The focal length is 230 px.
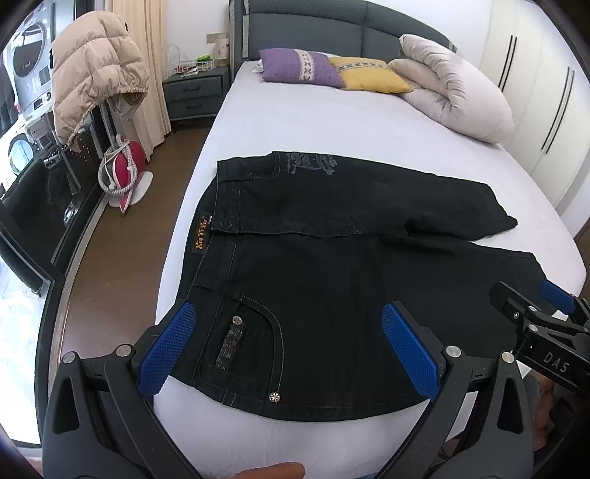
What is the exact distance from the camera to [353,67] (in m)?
1.04

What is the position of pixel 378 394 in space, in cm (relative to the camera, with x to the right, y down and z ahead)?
(10.9, 17.8, 20.5)

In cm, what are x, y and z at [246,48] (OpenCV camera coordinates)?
(-30.8, -152.0, 130.0)

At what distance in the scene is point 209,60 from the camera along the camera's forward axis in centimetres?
137.3

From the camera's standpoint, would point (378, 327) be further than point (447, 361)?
Yes

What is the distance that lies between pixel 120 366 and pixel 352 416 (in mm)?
242

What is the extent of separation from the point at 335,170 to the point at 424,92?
115.9 cm

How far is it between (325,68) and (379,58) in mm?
992

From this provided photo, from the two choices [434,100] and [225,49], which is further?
[225,49]

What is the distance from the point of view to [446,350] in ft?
0.22

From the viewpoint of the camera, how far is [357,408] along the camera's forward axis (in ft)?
0.64

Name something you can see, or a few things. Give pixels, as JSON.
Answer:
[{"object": "beige puffer jacket", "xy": [96, 74]}, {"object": "nightstand", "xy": [195, 92]}, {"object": "white bed sheet", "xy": [313, 122]}]

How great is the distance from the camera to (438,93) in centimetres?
88.5

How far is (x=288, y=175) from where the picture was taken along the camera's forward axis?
16.25 inches

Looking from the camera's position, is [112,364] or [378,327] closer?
[112,364]

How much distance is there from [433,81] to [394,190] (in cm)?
112.6

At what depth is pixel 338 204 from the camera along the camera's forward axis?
0.38m

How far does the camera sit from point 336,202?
0.38m
